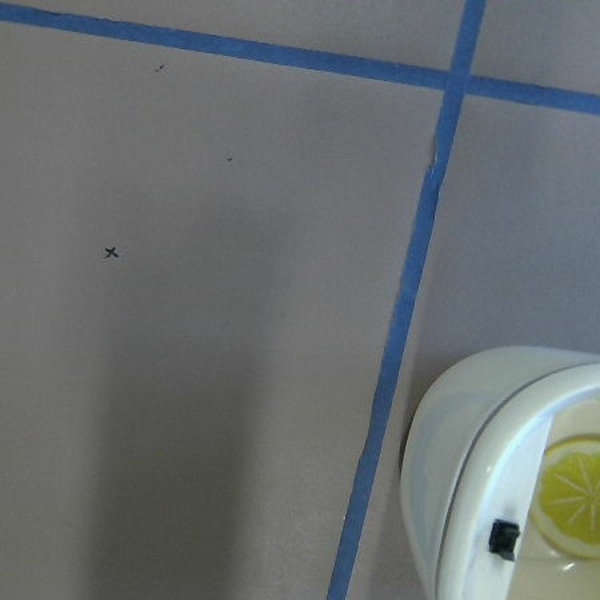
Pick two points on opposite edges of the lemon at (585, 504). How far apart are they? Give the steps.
Physical size ~ 6.3 cm
Edges: (585, 438), (585, 556)
Apparent size = 556 - 438 = 118 px
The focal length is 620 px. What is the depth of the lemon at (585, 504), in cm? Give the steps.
Distance = focal length * physical size / apparent size = 620 * 6.3 / 118 = 33.1 cm
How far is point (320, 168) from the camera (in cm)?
33.6
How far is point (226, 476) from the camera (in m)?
0.351
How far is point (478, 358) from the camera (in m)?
0.302
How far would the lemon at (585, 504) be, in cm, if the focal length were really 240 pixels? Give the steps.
Distance = focal length * physical size / apparent size = 240 * 6.3 / 118 = 12.8 cm
